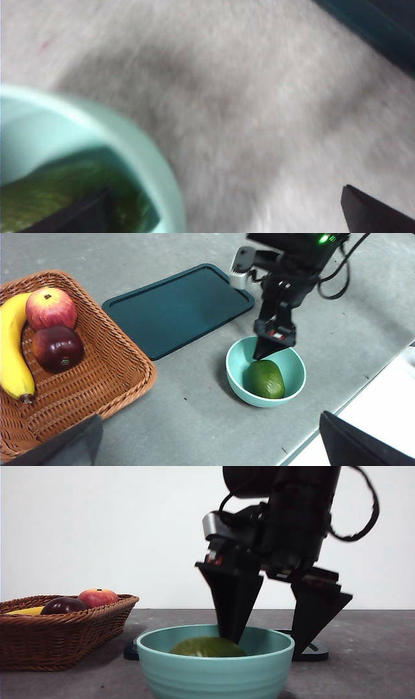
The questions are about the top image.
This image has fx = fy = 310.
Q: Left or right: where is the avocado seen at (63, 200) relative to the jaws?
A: left
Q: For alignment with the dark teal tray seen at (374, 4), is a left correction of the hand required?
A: No.
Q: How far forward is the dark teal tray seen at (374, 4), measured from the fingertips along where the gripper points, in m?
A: 0.031
